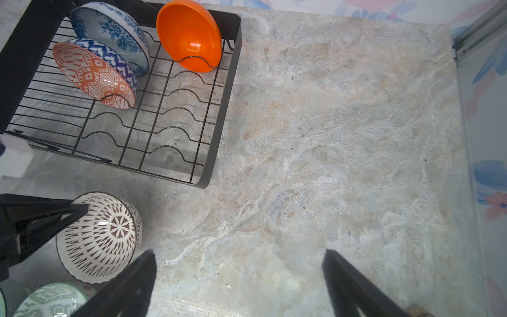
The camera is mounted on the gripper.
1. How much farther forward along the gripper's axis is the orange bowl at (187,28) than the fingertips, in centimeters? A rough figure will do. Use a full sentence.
For the fingertips to be even with the orange bowl at (187,28), the arm must advance 31 centimeters.
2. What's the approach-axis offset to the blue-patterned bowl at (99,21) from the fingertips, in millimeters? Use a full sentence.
To be level with the blue-patterned bowl at (99,21), the gripper must still advance 317 millimeters.
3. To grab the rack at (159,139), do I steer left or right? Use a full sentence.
Relative to my fingers, the rack at (159,139) is on my left.
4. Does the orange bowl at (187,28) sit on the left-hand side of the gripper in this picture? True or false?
true
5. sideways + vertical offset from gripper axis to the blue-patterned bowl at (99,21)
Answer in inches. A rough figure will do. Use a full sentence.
To center the blue-patterned bowl at (99,21) on the tool axis, the gripper moves 9 inches to the left and 6 inches up.
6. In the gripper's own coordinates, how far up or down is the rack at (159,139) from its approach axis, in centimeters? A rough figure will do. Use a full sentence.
The up/down move of the end effector in its own frame that lines it up with the rack at (159,139) is 3 centimeters down.
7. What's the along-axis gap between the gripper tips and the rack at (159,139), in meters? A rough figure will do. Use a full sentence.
Along the tool axis, the rack at (159,139) sits beyond the tool tip by 0.25 meters.
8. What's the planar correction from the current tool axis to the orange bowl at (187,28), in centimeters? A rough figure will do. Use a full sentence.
Aligning the claw with the orange bowl at (187,28) in the gripper's own frame takes 9 centimeters to the left and 14 centimeters up.
